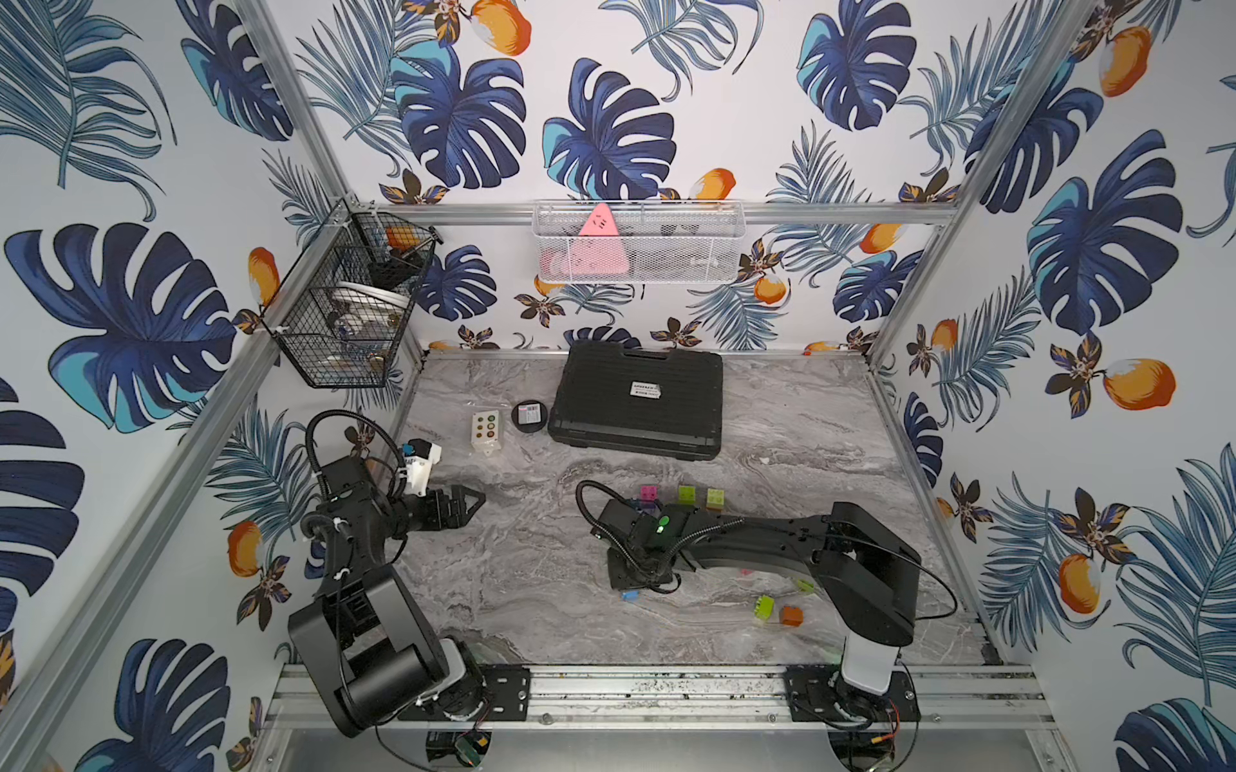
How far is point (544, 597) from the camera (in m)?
0.862
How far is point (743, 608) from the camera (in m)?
0.850
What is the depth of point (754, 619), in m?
0.838
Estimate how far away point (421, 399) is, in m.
1.161
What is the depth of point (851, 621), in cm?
48.9
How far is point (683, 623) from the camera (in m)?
0.835
